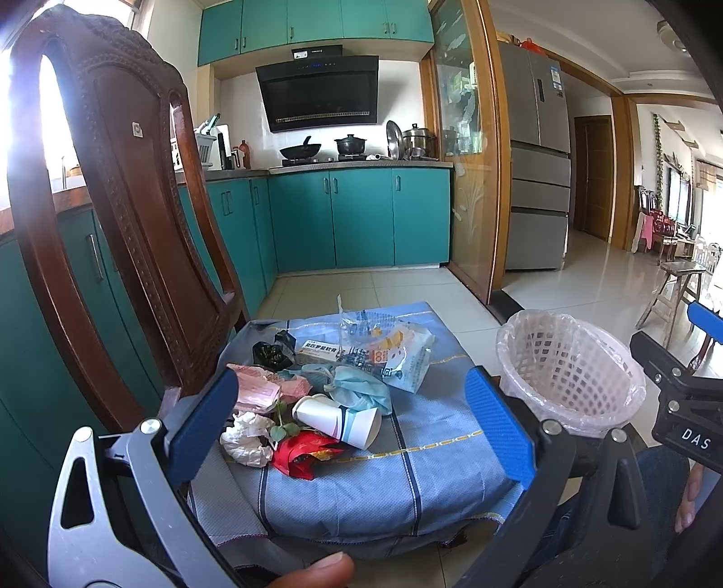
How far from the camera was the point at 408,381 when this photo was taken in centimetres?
32.6

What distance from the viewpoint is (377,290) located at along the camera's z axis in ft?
5.677

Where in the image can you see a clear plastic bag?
(389, 348)

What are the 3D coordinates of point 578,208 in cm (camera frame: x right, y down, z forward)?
(383.8, -137.8, 334.1)

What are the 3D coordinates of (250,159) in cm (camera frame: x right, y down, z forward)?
(-85.1, -111.7, 208.0)

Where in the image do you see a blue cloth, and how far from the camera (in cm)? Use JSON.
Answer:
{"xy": [434, 457], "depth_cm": 26.5}

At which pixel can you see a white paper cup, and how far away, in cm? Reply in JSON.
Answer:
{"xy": [337, 419], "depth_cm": 27.4}

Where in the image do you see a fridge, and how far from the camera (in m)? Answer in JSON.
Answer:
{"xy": [538, 181], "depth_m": 1.570}

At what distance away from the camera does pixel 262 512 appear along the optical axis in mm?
212

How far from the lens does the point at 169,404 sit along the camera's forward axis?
0.239m

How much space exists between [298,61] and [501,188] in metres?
1.629

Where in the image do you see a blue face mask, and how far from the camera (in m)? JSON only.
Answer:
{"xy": [362, 389], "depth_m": 0.325}

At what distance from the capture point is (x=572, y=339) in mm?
398

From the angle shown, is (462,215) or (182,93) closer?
(182,93)

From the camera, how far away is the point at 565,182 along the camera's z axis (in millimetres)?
1555

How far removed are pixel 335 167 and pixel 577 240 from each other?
335.9cm

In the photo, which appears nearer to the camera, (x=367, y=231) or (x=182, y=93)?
(x=182, y=93)

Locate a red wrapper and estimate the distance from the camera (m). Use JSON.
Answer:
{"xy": [301, 455], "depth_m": 0.245}

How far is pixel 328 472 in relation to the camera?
261mm

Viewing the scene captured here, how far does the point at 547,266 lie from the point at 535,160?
86.7 centimetres

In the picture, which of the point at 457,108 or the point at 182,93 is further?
the point at 457,108

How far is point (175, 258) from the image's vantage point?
323 millimetres

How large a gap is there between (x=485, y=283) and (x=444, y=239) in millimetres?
578
